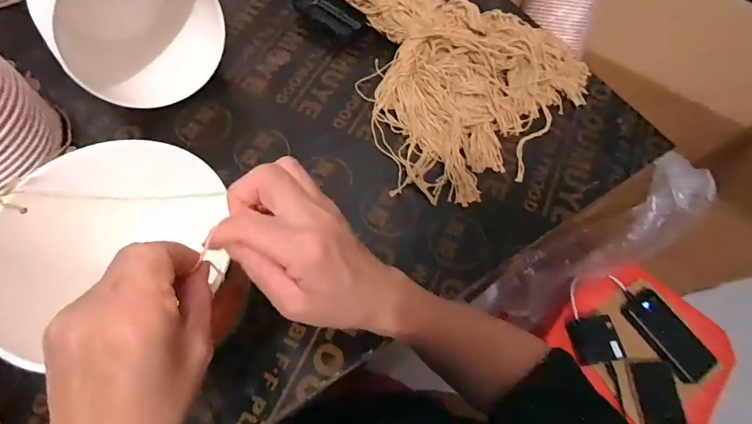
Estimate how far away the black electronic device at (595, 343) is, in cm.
70.1
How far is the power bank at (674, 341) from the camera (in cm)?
71.6
